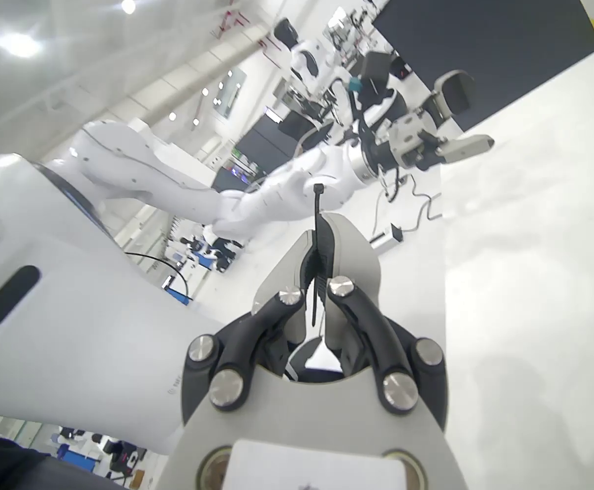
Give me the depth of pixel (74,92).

about 277.4 centimetres

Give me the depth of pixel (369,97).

about 25.6 centimetres

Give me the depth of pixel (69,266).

about 26.7 centimetres

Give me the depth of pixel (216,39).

about 440.9 centimetres

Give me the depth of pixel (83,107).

about 302.4 centimetres

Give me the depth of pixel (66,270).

about 26.4 centimetres

